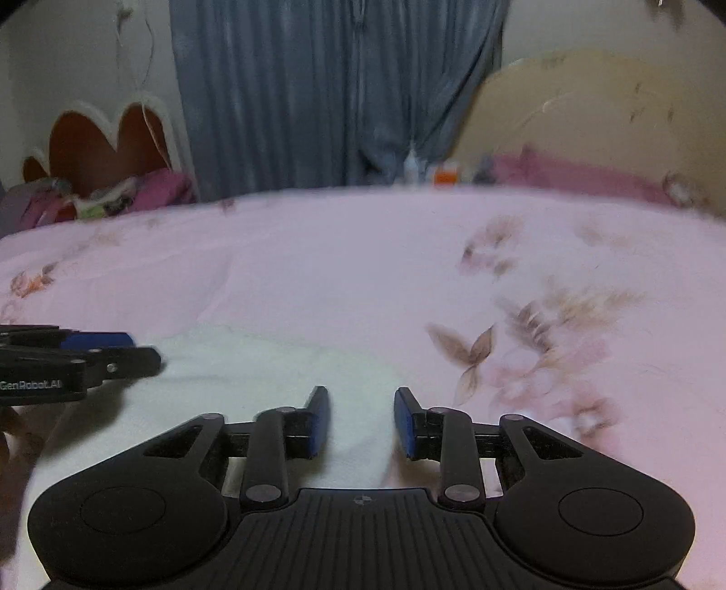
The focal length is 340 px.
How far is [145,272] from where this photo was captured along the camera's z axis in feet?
0.95

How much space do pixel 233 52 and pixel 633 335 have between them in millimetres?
1533

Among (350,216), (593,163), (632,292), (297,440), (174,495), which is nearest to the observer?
(174,495)

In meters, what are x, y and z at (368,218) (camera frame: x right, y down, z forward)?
(0.005, -0.096, 0.333)

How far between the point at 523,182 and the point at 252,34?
1.25 metres

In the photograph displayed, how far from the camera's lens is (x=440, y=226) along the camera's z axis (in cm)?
32.0

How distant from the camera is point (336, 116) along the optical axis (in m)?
1.20

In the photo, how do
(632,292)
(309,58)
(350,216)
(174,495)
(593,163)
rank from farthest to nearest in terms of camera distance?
(593,163)
(309,58)
(350,216)
(632,292)
(174,495)

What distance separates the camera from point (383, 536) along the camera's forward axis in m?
0.05

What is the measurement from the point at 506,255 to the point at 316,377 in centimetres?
21.3

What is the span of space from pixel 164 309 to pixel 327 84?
4.064 feet

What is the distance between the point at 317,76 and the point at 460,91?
56.4cm

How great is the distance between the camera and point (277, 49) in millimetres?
1010

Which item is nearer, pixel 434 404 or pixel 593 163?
pixel 434 404

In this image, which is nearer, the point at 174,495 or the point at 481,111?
the point at 174,495

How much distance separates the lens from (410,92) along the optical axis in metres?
1.13

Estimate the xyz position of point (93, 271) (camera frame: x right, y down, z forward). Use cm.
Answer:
(-31.8, -4.9, 30.2)

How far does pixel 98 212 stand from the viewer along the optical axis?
113.0 cm

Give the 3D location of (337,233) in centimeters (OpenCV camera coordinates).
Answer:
(-2.5, -7.5, 31.5)

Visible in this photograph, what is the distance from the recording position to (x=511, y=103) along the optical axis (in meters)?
1.11

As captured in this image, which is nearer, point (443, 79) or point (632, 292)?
point (632, 292)

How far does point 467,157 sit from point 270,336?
135.9 cm

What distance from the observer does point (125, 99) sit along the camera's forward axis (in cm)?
111.7
